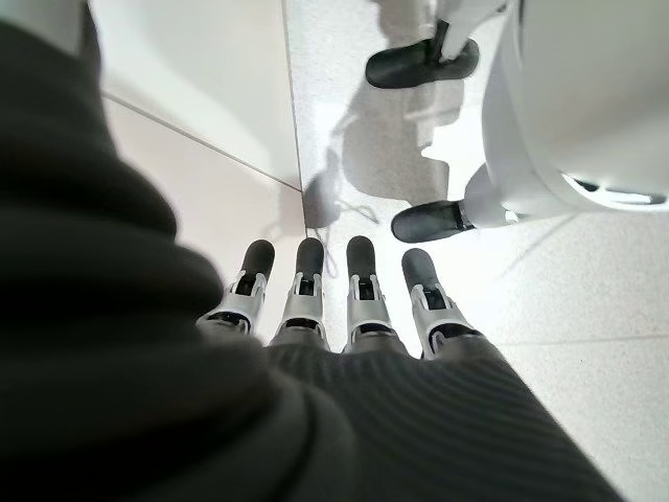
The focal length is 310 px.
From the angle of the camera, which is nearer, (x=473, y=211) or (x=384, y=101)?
(x=473, y=211)

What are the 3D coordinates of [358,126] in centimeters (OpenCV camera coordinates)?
(8.7, -21.4, 52.0)

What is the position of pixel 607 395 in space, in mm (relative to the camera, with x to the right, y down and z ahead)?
(448, 212, 449)

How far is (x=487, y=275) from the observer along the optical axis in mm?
483

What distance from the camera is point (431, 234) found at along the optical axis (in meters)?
0.476

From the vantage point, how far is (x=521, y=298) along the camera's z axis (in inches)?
18.62

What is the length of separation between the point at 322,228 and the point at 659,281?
497mm

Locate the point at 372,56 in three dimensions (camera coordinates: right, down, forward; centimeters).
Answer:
(10.6, -31.3, 49.3)

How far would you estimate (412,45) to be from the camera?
0.478 metres

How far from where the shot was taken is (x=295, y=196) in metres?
0.440

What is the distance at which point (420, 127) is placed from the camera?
1.640 feet

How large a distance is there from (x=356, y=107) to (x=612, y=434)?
25.26 inches

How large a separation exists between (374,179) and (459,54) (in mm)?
211

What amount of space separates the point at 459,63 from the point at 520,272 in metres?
0.329

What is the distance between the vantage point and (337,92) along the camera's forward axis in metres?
0.525

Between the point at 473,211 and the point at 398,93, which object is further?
the point at 398,93

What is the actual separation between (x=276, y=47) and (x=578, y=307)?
1.901ft

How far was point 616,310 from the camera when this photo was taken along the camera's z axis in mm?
443

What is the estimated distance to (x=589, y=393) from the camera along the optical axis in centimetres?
45.5

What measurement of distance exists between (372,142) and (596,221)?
34.9cm
